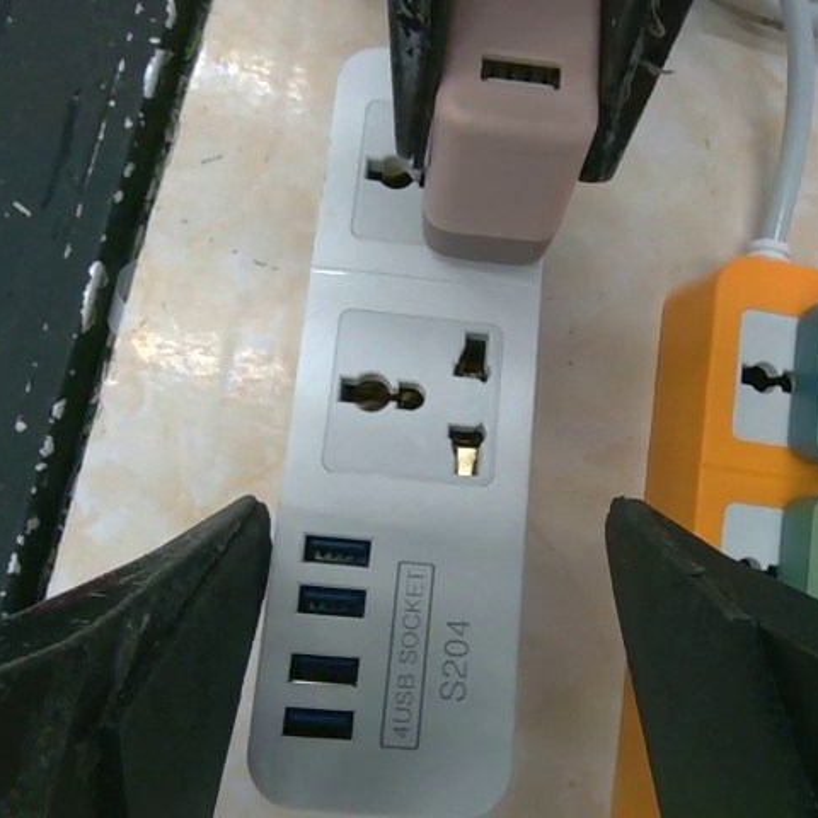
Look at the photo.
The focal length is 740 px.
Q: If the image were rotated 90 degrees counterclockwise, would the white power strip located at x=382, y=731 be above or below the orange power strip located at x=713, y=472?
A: below
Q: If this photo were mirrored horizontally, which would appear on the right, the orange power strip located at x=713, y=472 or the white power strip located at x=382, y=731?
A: the white power strip
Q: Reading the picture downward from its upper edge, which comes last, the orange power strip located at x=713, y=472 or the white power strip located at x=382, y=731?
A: the white power strip
